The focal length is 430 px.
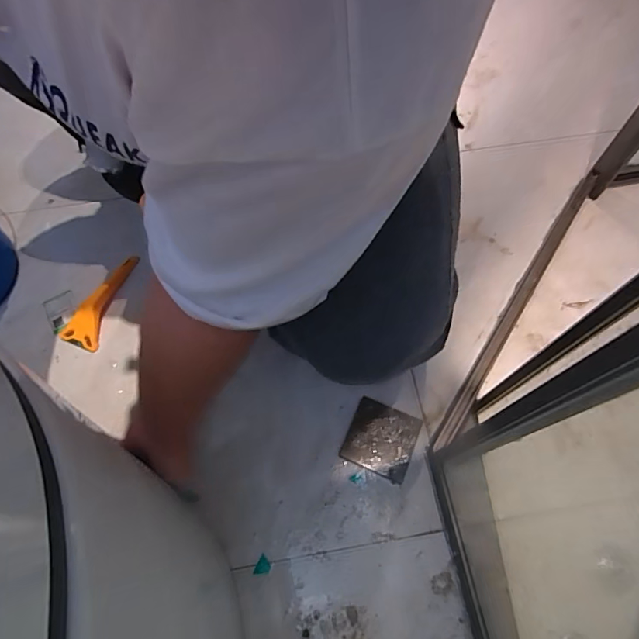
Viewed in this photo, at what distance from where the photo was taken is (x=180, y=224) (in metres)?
0.233

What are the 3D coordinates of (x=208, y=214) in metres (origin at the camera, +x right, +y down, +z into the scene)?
(-0.056, -0.053, 0.217)

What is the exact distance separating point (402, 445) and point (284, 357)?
0.204 m

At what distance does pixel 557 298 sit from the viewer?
27.39 inches

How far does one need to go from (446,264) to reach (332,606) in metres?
0.418

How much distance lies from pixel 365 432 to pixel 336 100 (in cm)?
49.6

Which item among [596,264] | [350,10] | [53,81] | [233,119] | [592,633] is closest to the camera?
[350,10]

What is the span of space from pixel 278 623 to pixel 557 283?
631 mm

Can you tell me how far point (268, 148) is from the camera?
158 mm

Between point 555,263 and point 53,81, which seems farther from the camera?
point 555,263

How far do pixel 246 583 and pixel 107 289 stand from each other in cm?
46.7

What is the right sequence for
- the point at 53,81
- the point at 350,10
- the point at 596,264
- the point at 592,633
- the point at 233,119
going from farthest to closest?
the point at 596,264, the point at 592,633, the point at 53,81, the point at 233,119, the point at 350,10

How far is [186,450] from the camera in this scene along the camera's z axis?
0.460 meters

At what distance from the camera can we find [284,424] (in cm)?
60.5

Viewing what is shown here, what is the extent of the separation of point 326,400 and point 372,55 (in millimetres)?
511

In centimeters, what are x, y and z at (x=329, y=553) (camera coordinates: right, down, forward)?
(1.2, 28.8, 53.3)

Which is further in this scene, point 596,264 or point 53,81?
point 596,264

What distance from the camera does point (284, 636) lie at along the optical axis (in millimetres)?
496

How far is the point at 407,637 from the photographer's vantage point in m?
0.496

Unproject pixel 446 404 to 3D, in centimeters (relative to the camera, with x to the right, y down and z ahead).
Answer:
(18.0, 12.0, 61.3)

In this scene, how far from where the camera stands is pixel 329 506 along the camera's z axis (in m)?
0.557

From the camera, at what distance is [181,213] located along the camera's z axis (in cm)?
22.5
